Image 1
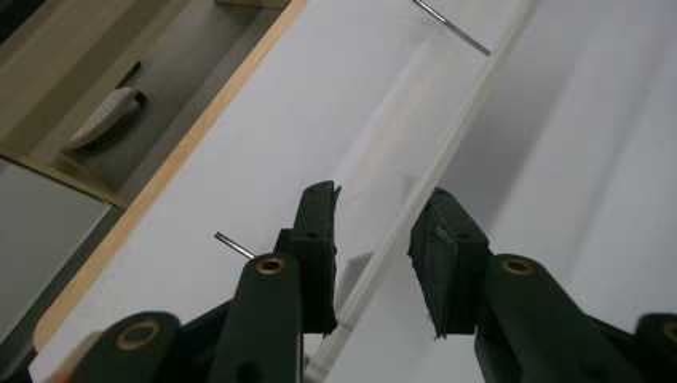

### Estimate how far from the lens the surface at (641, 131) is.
250mm.

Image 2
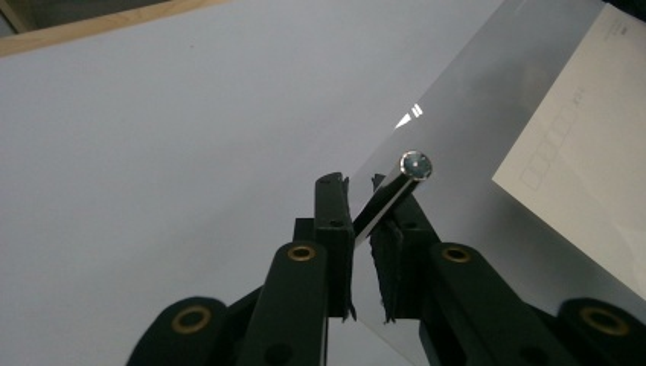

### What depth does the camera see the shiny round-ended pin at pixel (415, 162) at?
78mm.

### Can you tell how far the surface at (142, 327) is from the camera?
169mm.

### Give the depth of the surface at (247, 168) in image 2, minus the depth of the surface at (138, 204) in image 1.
-220mm.

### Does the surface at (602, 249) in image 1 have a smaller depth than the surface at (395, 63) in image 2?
Yes.

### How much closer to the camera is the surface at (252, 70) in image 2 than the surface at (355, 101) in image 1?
81mm.

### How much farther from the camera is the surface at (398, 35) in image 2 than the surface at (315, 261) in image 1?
261mm.

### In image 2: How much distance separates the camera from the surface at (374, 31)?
340mm.

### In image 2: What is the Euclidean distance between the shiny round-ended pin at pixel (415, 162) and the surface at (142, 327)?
167mm.

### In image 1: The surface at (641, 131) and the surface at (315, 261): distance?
291mm.

